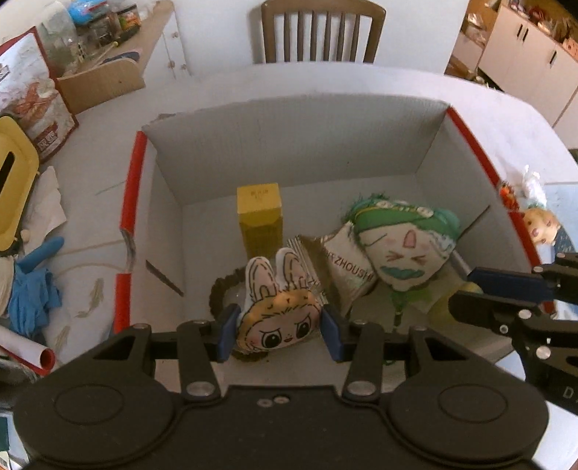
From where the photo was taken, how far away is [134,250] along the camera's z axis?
136 millimetres

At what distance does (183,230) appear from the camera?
9.62 inches

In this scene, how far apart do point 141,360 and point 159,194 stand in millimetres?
157

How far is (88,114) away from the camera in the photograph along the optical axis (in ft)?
1.137

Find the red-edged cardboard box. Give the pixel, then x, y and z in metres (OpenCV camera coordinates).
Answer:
(131, 201), at (-0.093, -0.020, 0.142)

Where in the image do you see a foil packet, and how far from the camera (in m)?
(336,271), 0.195 m

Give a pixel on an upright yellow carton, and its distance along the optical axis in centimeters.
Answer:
(260, 220), 17.5 centimeters

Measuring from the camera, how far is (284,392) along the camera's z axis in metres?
0.058

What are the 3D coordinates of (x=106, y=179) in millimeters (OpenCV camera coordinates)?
(-224, -71, 277)

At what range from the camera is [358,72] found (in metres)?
0.391

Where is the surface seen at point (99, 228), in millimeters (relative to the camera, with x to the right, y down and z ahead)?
(-205, -9, 246)

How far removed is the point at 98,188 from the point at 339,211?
282 millimetres

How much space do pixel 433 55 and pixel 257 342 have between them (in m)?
1.409

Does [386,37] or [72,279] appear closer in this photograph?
[72,279]

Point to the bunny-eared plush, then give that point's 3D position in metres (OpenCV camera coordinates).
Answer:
[279,319], at (-0.004, 0.039, 0.122)

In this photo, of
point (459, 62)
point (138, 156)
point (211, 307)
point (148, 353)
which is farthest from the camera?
point (459, 62)

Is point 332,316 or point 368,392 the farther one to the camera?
point 332,316

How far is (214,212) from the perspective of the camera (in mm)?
253

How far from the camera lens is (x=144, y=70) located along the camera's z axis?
383mm

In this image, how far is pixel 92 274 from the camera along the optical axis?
0.727ft

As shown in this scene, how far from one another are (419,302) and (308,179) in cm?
15.3

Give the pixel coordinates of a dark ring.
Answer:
(218, 301)
